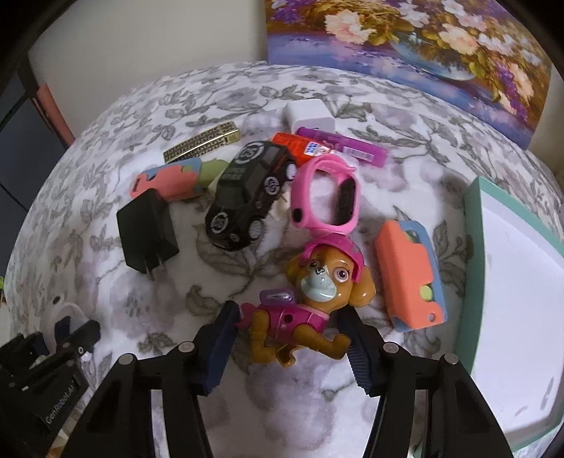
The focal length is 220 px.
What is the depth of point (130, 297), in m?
0.135
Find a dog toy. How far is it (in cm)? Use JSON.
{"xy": [310, 302], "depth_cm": 9.5}
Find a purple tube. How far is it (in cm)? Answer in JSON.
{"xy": [345, 147], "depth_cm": 16.8}
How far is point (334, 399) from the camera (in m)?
0.102
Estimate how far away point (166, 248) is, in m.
0.137
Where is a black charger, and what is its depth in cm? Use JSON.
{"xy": [148, 225], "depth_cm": 12.9}
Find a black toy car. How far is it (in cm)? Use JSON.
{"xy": [246, 194], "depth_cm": 10.8}
